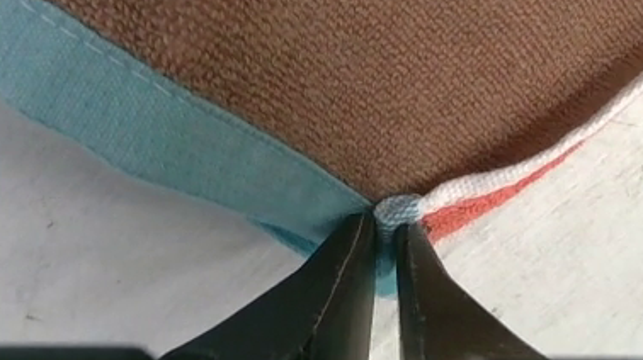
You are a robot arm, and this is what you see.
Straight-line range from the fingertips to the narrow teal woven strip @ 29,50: seventy-eight millimetres.
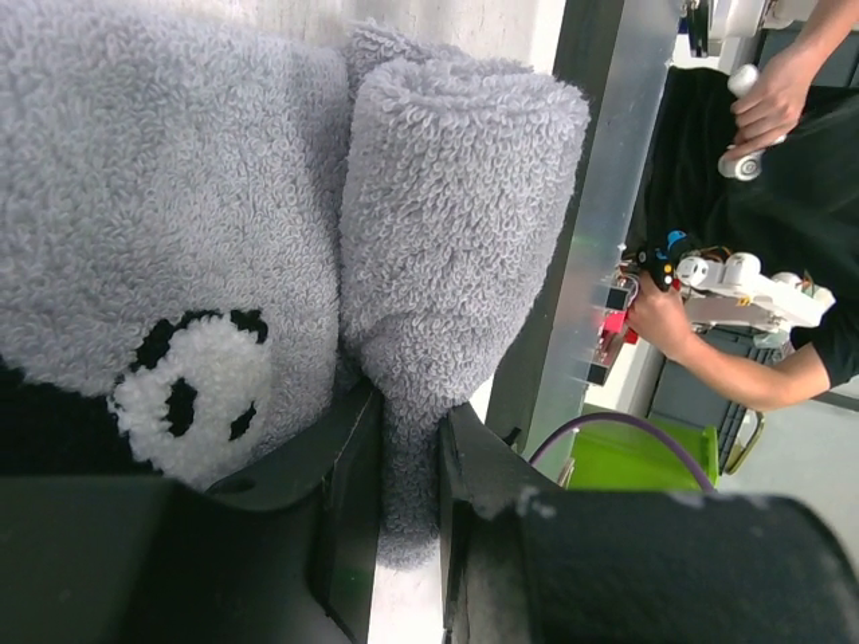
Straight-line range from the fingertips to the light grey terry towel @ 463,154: seventy-two millimetres.
